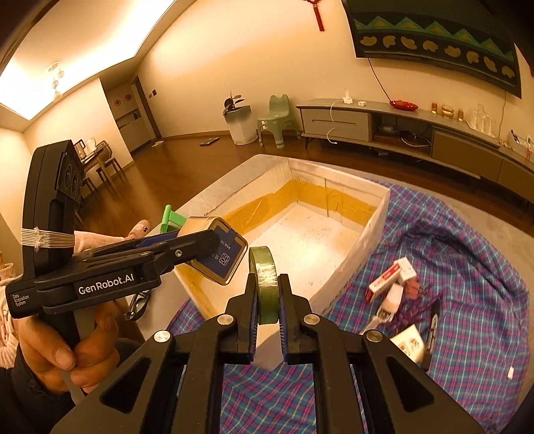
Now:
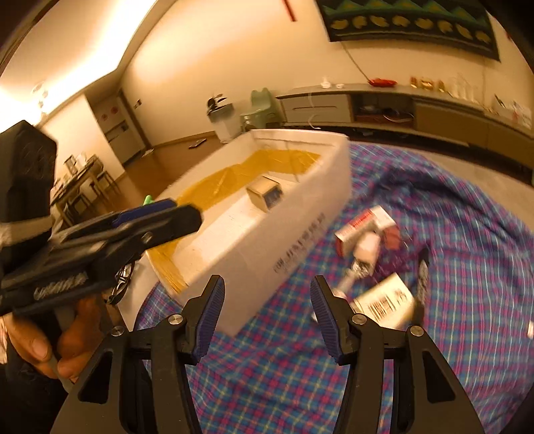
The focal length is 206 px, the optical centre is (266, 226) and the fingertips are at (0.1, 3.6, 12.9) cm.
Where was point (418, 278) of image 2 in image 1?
[430, 328]
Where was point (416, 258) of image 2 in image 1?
[429, 309]
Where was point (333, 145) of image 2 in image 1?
[375, 194]
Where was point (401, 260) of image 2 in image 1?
[417, 310]
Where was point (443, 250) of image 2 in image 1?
[451, 302]
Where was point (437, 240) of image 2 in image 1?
[448, 293]
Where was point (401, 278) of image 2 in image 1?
[416, 327]
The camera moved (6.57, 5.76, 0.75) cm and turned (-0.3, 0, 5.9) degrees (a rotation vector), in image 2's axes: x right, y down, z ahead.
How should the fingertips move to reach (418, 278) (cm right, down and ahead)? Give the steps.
In image 1: (430, 328)
Lens distortion: too large to triangulate
Depth ≈ 18.0 cm
Right of the camera ≈ 17.2 cm
Down from the camera ≈ 5.8 cm
Offset = (right, down, depth) - fingertips = (17.2, 5.8, 18.0) - (0.1, 3.6, 12.9) = (17.1, 2.2, 5.1) cm
If I closed now, would that point be between the fingertips? no
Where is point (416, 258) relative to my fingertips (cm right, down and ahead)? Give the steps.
In image 1: (429, 309)
Lens distortion: too large to triangulate
Depth ≈ 21.7 cm
Right of the camera ≈ 19.8 cm
Down from the camera ≈ 4.3 cm
Offset = (right, down, depth) - fingertips = (19.8, 4.3, 21.7) - (0.1, 3.6, 12.9) = (19.7, 0.7, 8.8) cm
If I closed now, would that point be between the fingertips? no
